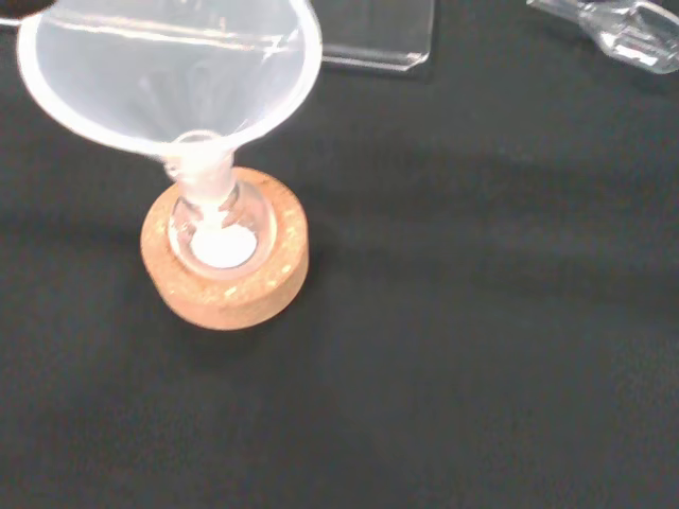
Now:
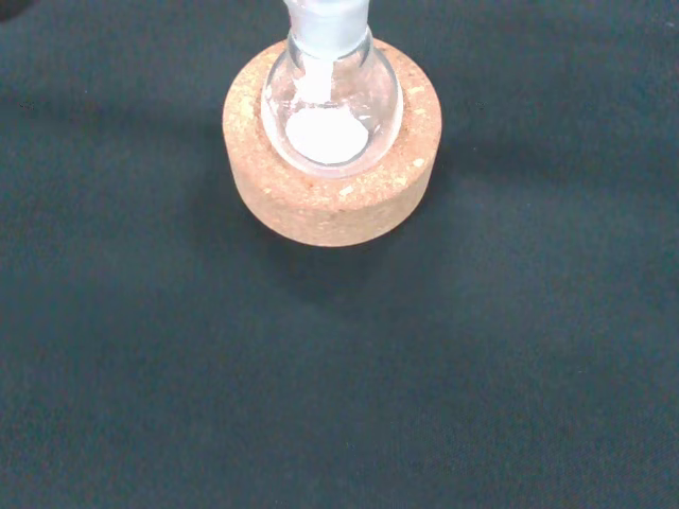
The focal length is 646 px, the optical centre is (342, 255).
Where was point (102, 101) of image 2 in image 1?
[57, 215]
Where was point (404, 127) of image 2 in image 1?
[278, 242]
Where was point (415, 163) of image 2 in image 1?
[283, 270]
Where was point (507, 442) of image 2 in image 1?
[347, 479]
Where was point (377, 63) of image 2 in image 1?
[253, 199]
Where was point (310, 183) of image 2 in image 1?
[204, 286]
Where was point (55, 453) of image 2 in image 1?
[9, 491]
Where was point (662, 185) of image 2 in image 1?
[482, 279]
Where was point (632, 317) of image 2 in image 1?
[449, 382]
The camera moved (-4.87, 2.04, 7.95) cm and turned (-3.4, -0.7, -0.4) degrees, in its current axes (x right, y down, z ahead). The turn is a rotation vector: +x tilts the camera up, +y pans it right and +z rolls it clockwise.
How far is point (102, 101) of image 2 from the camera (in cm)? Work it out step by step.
Match in image 1: (57, 215)
Lens distortion: small
Corrected for the turn = (57, 215) rotated by (3.4, 0.7, 0.4) degrees = (65, 175)
Shift in y = 175 - 101 = 74 px
Pixels from centre = 175 - 255 = -80 px
Depth = (focal length * move down - pixels from centre * move ahead) / shift = (646 * 2.04 - (-80) * 7.95) / 74 = (1317.84 - (-636)) / 74 = 1953.84 / 74 = 26.4 cm
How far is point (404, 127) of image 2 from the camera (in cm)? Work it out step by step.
Match in image 1: (278, 242)
Lens distortion: small
Corrected for the turn = (278, 242) rotated by (3.4, 0.7, 0.4) degrees = (286, 203)
Shift in x = 286 - 404 = -118 px
Pixels from centre = 286 - 342 = -56 px
Depth = (focal length * move right - pixels from centre * move ahead) / shift = (646 * (-4.87) - (-56) * 7.95) / (-118) = (-3146.02 - (-445.2)) / (-118) = -2700.82 / (-118) = 22.9 cm
